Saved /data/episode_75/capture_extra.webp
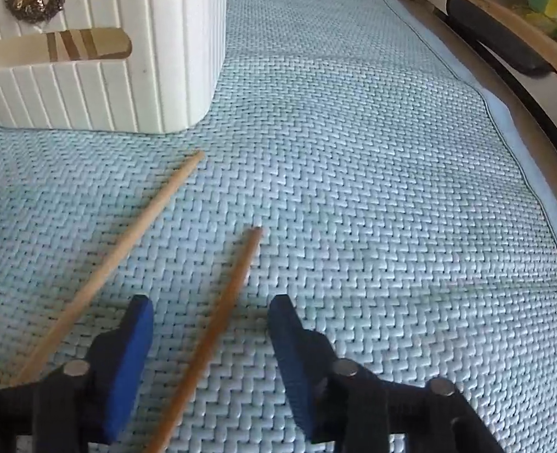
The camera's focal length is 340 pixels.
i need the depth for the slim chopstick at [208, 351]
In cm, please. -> 11.6
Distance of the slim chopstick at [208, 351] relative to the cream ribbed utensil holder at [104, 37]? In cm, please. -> 14.9
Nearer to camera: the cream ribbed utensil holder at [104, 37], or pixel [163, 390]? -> pixel [163, 390]
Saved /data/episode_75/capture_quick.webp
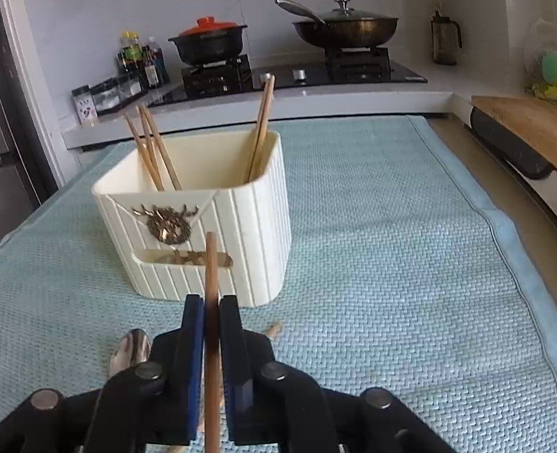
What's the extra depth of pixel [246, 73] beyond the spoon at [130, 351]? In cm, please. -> 75.7
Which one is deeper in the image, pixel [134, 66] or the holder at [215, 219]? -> pixel [134, 66]
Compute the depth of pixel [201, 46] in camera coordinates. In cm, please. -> 88.2
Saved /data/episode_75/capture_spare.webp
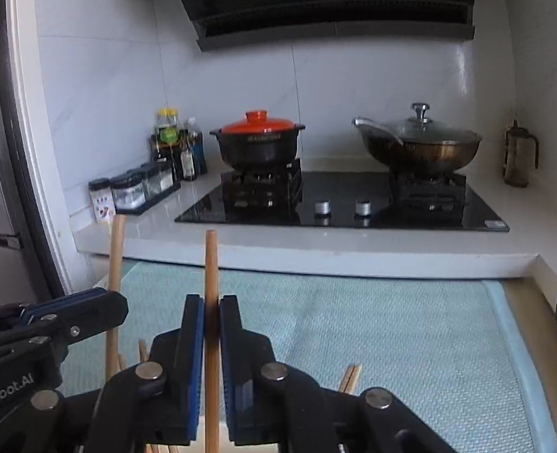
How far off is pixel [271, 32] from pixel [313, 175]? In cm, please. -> 46.5
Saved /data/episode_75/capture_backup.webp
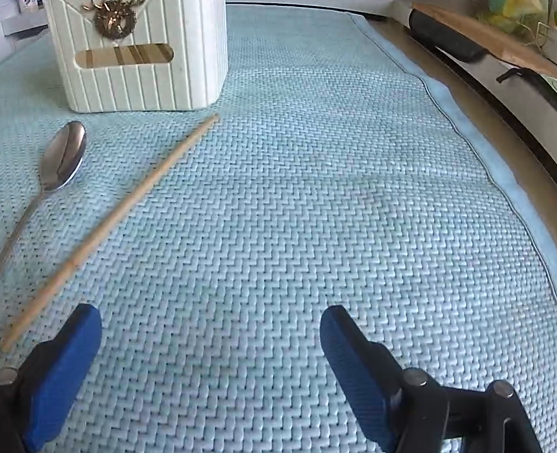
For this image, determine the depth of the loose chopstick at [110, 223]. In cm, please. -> 18.6
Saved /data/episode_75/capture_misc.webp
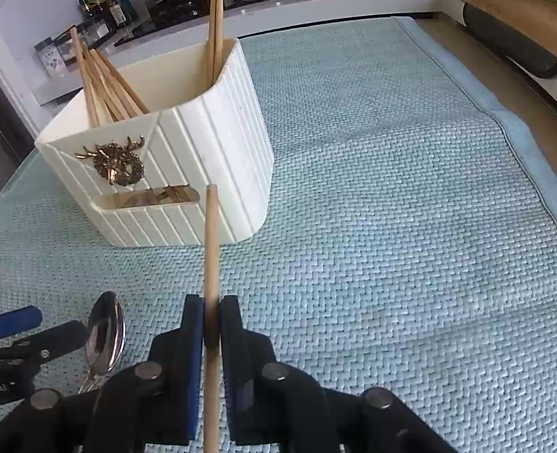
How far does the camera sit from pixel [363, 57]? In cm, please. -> 46.5
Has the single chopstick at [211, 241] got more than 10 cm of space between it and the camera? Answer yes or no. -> Yes.
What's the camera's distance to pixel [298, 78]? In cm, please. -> 45.0
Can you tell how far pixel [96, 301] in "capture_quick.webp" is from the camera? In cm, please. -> 32.7
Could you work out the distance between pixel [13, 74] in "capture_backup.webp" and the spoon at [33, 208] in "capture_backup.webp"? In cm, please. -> 40.0
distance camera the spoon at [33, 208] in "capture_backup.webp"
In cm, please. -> 19.0
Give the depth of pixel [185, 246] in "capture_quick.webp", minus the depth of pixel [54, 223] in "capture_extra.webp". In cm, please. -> 14.1
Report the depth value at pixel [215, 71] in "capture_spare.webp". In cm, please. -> 108.0
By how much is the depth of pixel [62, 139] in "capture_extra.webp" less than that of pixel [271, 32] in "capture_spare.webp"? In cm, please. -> 74.5
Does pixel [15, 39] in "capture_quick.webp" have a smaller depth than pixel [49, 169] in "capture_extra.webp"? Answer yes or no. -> No.
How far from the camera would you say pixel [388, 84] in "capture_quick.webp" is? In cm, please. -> 74.8
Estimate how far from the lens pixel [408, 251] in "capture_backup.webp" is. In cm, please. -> 19.8
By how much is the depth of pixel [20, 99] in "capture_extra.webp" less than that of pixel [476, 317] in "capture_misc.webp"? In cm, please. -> 4.2
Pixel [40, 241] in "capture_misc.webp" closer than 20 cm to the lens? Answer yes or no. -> No.
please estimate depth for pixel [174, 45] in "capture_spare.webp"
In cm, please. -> 106.3
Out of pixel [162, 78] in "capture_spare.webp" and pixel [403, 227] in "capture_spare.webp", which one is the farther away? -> pixel [162, 78] in "capture_spare.webp"
